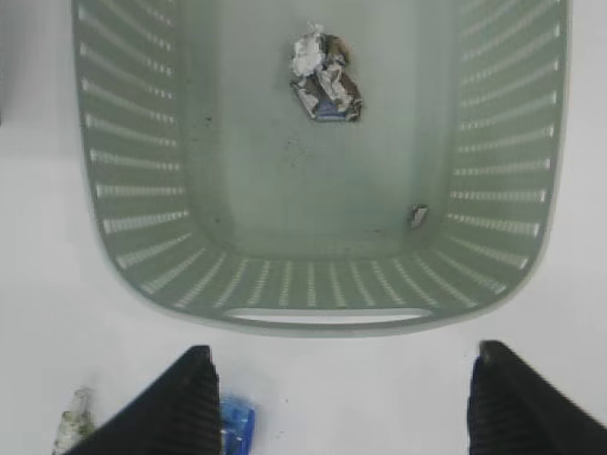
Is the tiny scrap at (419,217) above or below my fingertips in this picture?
above
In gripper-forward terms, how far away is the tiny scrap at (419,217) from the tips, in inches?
6.1 inches
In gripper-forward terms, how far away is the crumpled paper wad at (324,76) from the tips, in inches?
6.4 inches
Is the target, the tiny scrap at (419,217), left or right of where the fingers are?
right
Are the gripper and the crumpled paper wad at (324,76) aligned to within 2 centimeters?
no
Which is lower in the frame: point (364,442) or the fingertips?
point (364,442)
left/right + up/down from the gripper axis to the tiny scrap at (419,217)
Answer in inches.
1.6 inches to the right, then 1.3 inches down
